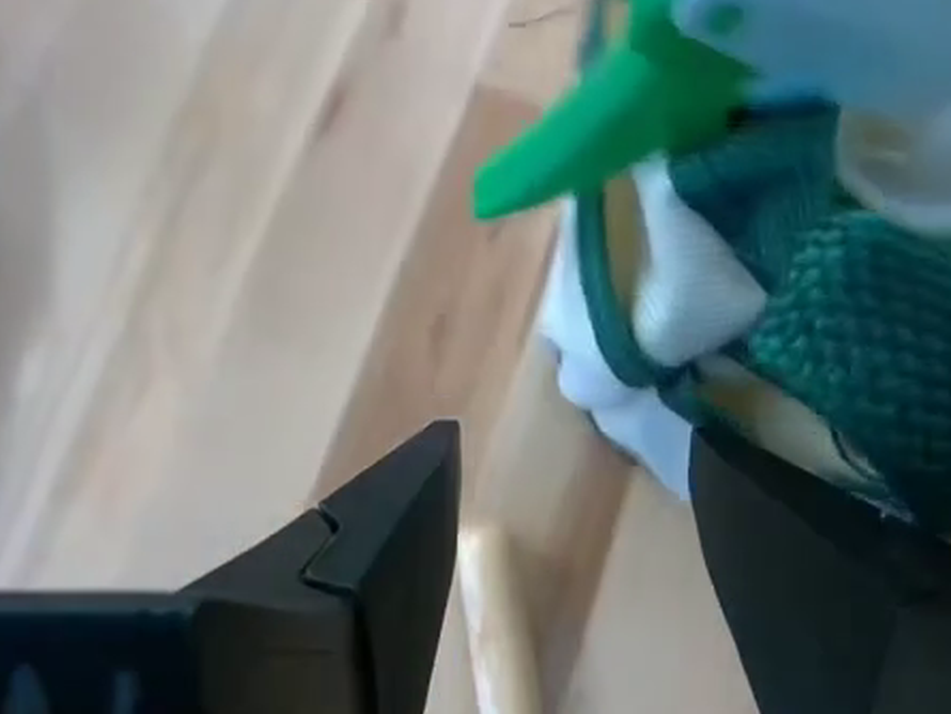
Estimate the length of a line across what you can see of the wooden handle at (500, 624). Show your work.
True span ≈ 1.6 cm
Opposite edges: (468, 630), (525, 621)
Span in pixels = √((525 - 468)² + (630 - 621)²) = 58 px
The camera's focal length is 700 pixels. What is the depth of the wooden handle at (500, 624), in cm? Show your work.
Depth = focal length · true span / span in pixels = 700 · 1.6 / 58 = 19.3 cm
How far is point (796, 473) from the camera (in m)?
0.086
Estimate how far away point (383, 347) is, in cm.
21.2
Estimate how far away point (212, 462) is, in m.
0.202
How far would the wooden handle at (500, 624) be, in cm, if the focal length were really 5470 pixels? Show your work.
Depth = focal length · true span / span in pixels = 5470 · 1.6 / 58 = 150.9 cm
